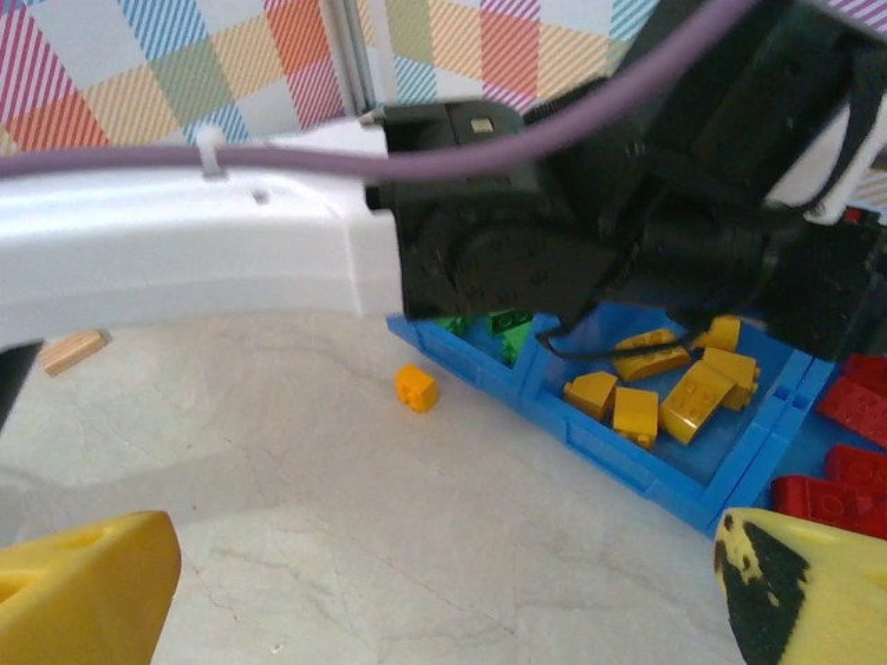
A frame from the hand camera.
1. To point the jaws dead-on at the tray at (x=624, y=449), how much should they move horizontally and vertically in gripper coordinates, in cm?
right 12.6, down 16.4
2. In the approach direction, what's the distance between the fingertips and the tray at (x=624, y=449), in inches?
9.2
